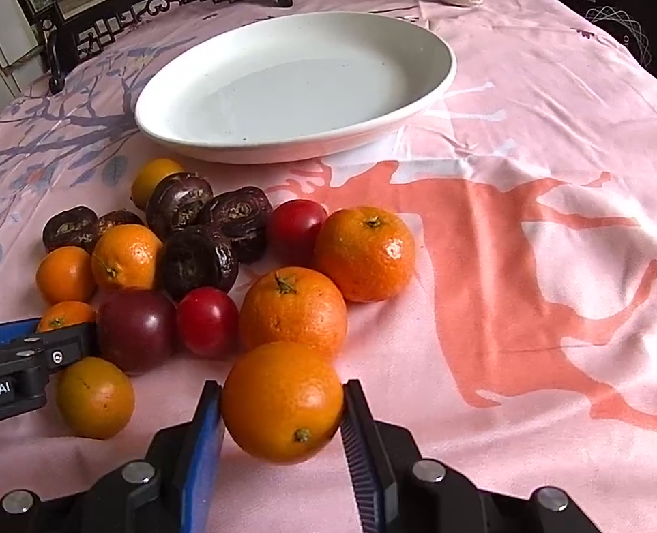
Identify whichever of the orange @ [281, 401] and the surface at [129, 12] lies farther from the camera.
the surface at [129, 12]

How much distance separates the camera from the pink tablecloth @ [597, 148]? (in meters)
0.242 meters

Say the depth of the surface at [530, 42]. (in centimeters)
35.7 centimeters

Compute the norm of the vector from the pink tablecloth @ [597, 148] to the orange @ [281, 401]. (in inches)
10.7 inches

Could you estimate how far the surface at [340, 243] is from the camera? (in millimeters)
178 millimeters

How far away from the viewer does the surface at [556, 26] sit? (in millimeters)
384 millimeters

